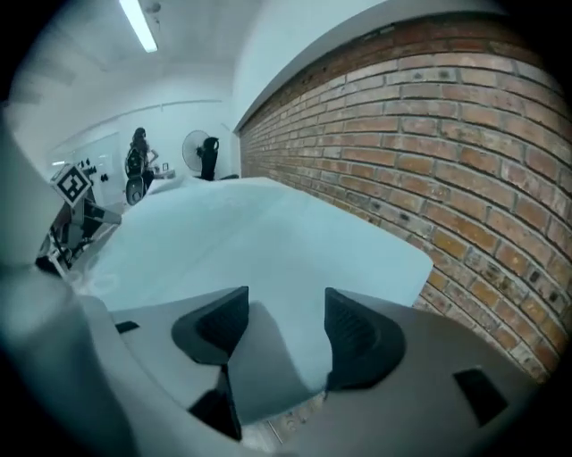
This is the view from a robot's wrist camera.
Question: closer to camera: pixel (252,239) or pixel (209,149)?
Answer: Pixel (252,239)

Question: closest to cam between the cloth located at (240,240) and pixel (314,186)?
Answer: The cloth located at (240,240)

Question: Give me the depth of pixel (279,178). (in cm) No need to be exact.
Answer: 114 cm

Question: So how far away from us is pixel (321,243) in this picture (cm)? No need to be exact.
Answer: 17 cm

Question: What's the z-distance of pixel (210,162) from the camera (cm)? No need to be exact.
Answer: 158 cm

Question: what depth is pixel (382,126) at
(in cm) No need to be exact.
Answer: 35 cm

